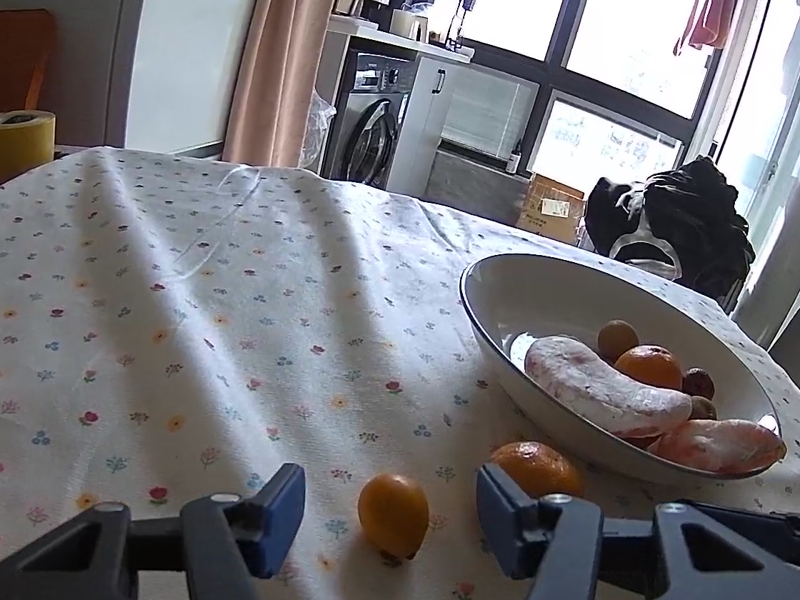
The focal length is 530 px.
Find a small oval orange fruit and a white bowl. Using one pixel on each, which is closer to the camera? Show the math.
Small oval orange fruit: at (393, 513), depth ≈ 16.5 cm
White bowl: at (550, 294), depth ≈ 34.0 cm
Comparison: 16.5 < 34.0
Closer to the camera: small oval orange fruit
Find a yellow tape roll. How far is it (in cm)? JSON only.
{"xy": [16, 144], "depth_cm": 33.8}
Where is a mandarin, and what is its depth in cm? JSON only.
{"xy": [539, 467], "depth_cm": 17.7}
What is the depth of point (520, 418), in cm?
25.6
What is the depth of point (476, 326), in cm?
24.0
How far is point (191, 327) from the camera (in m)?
0.230
